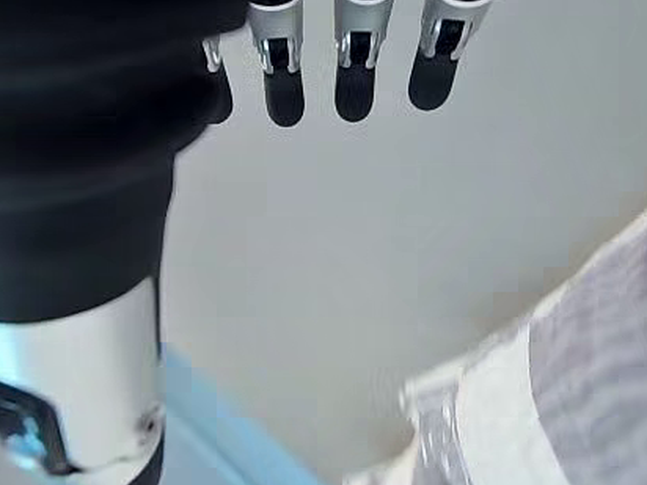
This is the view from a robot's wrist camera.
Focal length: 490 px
The spot at pixel (0, 379) is how far from the camera (cm)? No need to be exact. Return JSON.
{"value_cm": 7}

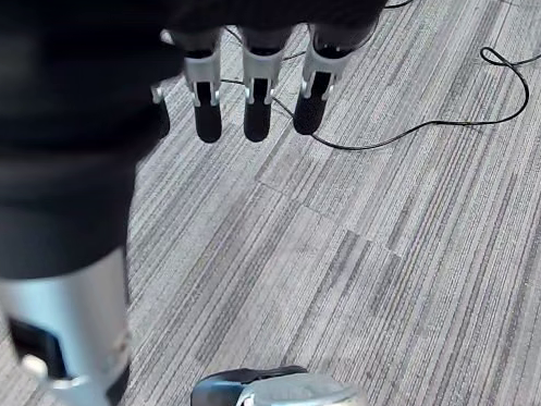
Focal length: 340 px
The spot at pixel (385, 131) is how far from the camera (cm)? No need to be exact. Return JSON.
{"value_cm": 72}

